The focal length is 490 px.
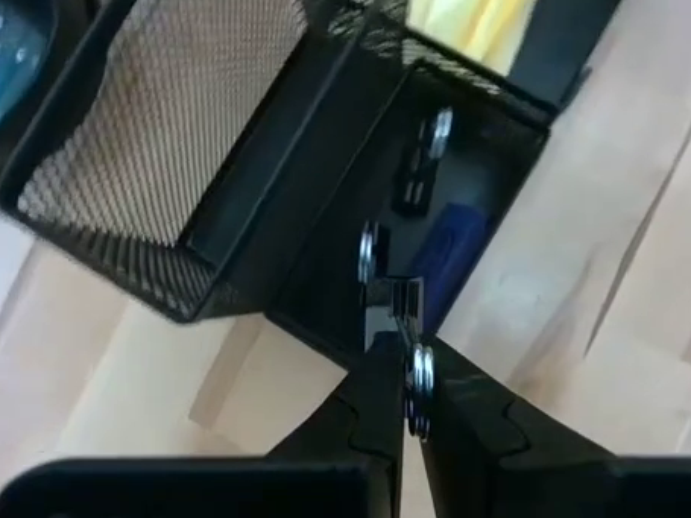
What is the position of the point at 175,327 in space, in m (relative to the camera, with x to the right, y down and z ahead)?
(-0.073, 0.029, 0.213)

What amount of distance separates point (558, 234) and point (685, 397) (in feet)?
0.266

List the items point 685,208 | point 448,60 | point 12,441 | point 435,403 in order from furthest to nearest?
1. point 12,441
2. point 685,208
3. point 448,60
4. point 435,403

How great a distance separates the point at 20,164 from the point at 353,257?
0.121 meters

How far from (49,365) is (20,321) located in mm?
24

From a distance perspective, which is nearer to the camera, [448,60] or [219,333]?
[448,60]

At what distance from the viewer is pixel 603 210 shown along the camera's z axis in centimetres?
19.7

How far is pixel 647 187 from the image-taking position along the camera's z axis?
19.6cm

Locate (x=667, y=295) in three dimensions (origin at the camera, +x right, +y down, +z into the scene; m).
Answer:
(0.129, 0.015, 0.191)

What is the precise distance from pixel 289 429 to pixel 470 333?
0.085 m

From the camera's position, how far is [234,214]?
0.213m

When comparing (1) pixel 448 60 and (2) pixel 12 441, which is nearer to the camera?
(1) pixel 448 60

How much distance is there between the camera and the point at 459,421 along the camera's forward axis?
0.068 meters

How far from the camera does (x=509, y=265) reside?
199 mm

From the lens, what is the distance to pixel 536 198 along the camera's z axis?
7.87 inches

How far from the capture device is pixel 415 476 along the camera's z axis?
0.198m

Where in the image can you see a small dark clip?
(395, 301)

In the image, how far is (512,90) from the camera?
0.507 ft
